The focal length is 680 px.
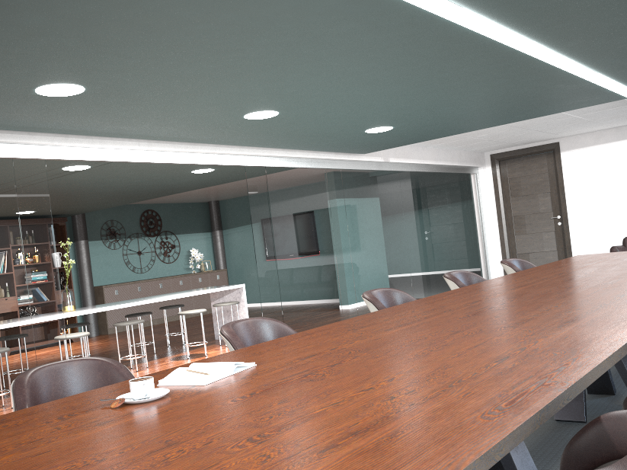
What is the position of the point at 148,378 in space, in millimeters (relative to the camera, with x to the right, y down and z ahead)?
(-455, 398, 1852)

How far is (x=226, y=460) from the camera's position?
120 centimetres

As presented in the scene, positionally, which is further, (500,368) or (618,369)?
(618,369)

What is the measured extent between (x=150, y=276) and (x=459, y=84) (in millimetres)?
9080

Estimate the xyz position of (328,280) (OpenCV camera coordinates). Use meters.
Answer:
(0.16, 0.48, 7.07)

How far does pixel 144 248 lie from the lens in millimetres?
12461

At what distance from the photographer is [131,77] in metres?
3.44

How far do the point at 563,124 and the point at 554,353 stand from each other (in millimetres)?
7159

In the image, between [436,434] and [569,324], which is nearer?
[436,434]

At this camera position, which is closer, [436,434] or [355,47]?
[436,434]

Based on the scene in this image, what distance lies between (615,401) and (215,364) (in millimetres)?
2690

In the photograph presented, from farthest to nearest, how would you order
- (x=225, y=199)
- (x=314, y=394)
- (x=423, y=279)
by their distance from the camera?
(x=225, y=199) > (x=423, y=279) > (x=314, y=394)

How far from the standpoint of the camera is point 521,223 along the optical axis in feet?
33.6

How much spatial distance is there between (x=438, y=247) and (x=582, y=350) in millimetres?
7362

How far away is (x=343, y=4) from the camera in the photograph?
2776 mm

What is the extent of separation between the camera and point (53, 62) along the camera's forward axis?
3053 millimetres

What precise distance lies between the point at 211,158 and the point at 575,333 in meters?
4.23

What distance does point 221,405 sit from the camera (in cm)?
166

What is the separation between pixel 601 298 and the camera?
9.45 feet

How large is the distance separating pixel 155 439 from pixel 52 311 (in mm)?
3451

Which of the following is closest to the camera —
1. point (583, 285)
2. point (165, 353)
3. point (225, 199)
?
point (583, 285)

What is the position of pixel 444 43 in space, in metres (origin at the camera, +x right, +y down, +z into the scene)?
(0.68, -0.99, 3.53)

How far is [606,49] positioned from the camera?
4102 millimetres
